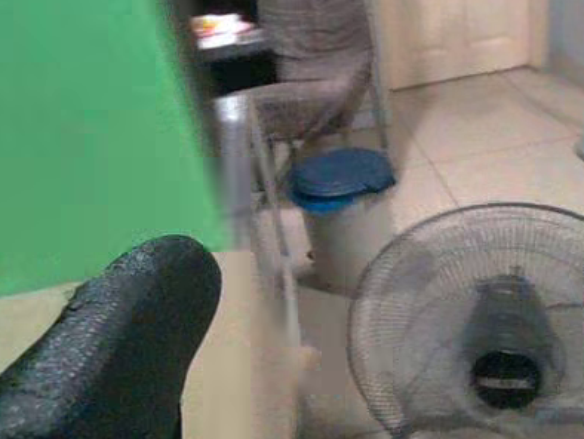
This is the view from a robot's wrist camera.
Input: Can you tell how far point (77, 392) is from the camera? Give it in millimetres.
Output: 63
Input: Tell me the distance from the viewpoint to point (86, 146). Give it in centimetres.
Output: 38.4
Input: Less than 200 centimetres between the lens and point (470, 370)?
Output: yes
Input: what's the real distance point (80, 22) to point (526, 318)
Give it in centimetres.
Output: 63.4
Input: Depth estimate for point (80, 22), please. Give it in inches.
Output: 13.6
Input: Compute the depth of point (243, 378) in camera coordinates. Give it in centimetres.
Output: 31.5
